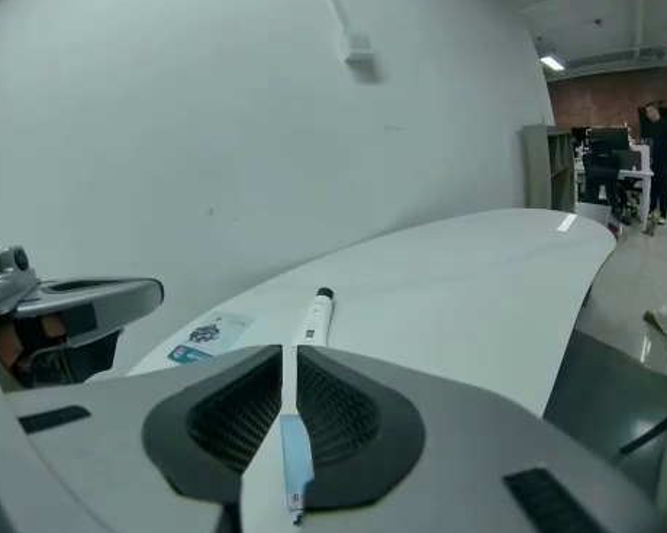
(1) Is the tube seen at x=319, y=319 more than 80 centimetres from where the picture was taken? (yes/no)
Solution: no
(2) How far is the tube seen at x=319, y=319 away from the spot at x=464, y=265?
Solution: 31.6 centimetres
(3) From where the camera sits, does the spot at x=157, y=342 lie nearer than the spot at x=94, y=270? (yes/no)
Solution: no
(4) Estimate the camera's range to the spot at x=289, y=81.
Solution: 44.3 centimetres
